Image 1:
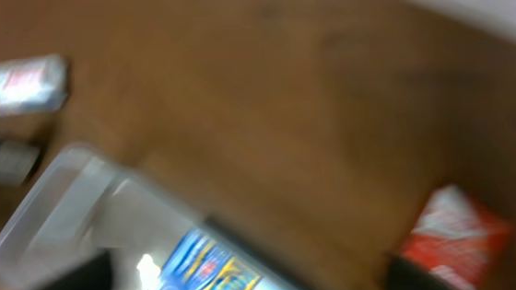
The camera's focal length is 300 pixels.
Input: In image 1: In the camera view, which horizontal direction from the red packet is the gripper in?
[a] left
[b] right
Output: a
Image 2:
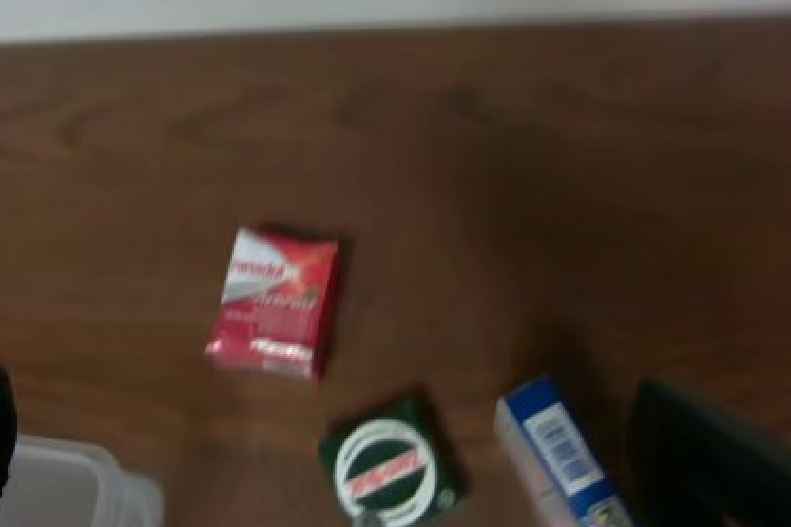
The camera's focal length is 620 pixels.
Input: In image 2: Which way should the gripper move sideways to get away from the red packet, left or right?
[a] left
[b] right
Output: b
